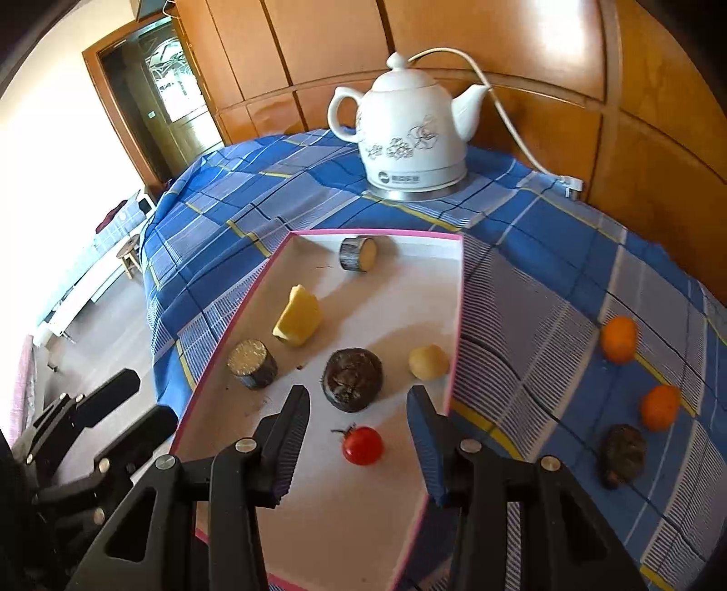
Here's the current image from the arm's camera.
1. Estimate the distance between the camera and the surface at 400,352. A rough figure will do.
21 centimeters.
2. Estimate the distance between the camera and the surface at 448,157. A rough figure will do.
29 centimeters.
3. Estimate the distance between the camera and the surface at 286,128. A rough figure will do.
75 centimeters.
4. Estimate the distance between the camera and the surface at 497,291. A rough figure will do.
23 centimeters.
5. Estimate the distance between the camera and the surface at 275,383. A rough figure will do.
22 centimeters.
6. Estimate the distance between the camera and the surface at 490,102. A rough figure will do.
31 centimeters.
